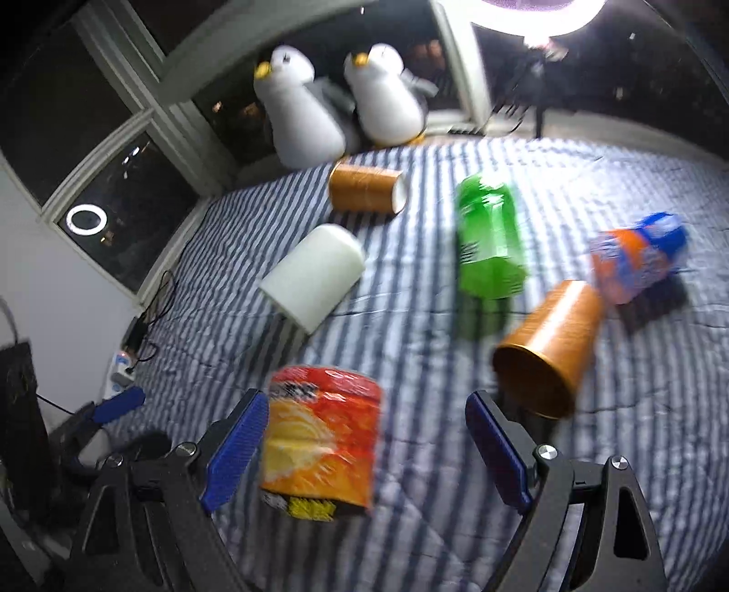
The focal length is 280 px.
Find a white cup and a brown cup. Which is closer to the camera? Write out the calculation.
White cup: at (315, 276), depth: about 25.5 cm
Brown cup: at (542, 379), depth: about 17.3 cm
Comparison: 17.3 < 25.5
Closer to the camera: brown cup
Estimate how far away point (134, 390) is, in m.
0.181
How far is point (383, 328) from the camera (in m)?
0.266
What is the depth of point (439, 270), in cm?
27.8
